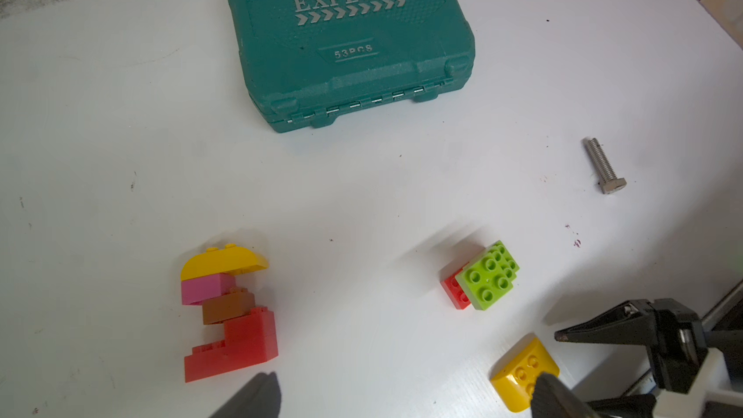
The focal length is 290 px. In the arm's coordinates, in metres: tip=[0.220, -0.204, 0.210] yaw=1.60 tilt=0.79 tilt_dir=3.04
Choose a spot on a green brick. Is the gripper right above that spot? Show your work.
Green brick: at (487, 276)
Spot straight below the gripper: (380, 347)
Gap right in the image ≈ 0.086 m
Gap up in the image ≈ 0.055 m
Image right, in the arm's axes = (cos(yaw), sin(yaw)) = (cos(1.60), sin(1.60)) = (-0.029, 1.000)
Image up, in the arm's axes = (-sin(yaw), cos(yaw)) = (-1.000, -0.029)
Move = gap right * image right + gap up * image up = 0.086 * (-0.029, 1.000) + 0.055 * (-1.000, -0.029) = (-0.057, 0.084) m
New position = tip + move = (0.220, -0.204) + (-0.057, 0.084) = (0.163, -0.120) m
Length of the move = sqrt((-0.057)^2 + 0.084^2) = 0.102 m
Lined up (within 0.02 m)? 0.102 >= 0.02, so no
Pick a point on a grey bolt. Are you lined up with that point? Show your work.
Grey bolt: at (613, 183)
Spot straight below the gripper: (380, 347)
Gap right in the image ≈ 0.258 m
Gap up in the image ≈ 0.160 m
Image right, in the arm's axes = (cos(yaw), sin(yaw)) = (cos(1.60), sin(1.60)) = (-0.029, 1.000)
Image up, in the arm's axes = (-sin(yaw), cos(yaw)) = (-1.000, -0.029)
Move = gap right * image right + gap up * image up = 0.258 * (-0.029, 1.000) + 0.160 * (-1.000, -0.029) = (-0.167, 0.253) m
New position = tip + move = (0.220, -0.204) + (-0.167, 0.253) = (0.053, 0.049) m
Length of the move = sqrt((-0.167)^2 + 0.253^2) = 0.303 m
Lined up (within 0.02 m)? 0.303 >= 0.02, so no
